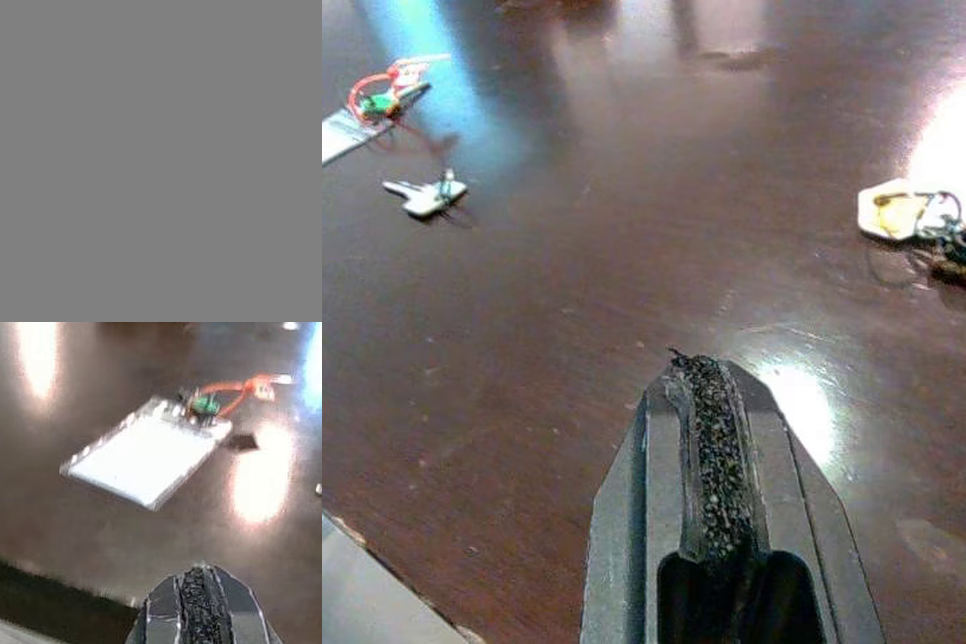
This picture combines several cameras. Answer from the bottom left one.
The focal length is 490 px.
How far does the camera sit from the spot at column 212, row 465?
0.297 meters

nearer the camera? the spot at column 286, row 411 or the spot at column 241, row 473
The spot at column 241, row 473

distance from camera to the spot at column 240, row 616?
0.083 meters

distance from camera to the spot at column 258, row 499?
0.269 meters

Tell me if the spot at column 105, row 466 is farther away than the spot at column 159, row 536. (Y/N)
Y

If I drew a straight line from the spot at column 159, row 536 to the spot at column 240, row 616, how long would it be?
0.158 meters

